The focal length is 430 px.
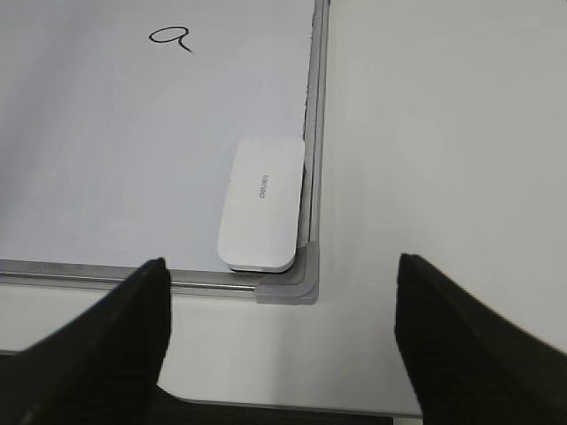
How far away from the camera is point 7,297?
362mm

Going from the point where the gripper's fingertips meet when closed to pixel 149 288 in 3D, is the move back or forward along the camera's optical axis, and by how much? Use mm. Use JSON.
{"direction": "back", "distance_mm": 19}

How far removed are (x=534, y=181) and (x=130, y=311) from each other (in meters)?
0.393

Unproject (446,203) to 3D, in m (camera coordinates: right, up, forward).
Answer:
(0.142, -0.006, 0.384)

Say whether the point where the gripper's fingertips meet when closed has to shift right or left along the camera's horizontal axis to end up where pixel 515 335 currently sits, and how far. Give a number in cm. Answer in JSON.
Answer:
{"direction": "right", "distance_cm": 4.3}

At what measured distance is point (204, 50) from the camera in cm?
51.9

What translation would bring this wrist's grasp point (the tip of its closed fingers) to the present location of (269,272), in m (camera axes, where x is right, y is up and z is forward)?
(-0.011, -0.035, 0.225)

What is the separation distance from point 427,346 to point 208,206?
31.3cm

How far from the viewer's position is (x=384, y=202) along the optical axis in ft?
1.278

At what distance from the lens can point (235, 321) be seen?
33.9cm

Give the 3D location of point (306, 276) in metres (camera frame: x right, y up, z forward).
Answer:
(0.017, -0.063, 0.343)

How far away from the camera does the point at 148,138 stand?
17.52 inches

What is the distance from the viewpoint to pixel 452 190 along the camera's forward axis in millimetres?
391

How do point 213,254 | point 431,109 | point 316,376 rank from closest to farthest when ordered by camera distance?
1. point 316,376
2. point 213,254
3. point 431,109

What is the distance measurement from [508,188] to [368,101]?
16.2cm

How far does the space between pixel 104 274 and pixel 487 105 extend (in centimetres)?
39.8

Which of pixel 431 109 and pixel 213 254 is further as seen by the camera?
pixel 431 109

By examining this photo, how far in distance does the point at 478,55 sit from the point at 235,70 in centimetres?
27.4

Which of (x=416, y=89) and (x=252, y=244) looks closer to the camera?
(x=252, y=244)

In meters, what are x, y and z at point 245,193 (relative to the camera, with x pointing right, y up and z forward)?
(-0.034, 0.002, 0.370)

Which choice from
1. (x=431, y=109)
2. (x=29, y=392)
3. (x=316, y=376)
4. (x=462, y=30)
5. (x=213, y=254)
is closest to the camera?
(x=29, y=392)

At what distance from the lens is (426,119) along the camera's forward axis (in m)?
0.440

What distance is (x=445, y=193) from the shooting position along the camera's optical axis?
0.390 m

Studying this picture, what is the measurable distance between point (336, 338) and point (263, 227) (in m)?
0.101

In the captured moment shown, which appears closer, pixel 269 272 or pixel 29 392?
pixel 29 392

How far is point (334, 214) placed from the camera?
0.386 m

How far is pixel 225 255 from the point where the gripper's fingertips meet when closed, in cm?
22.3
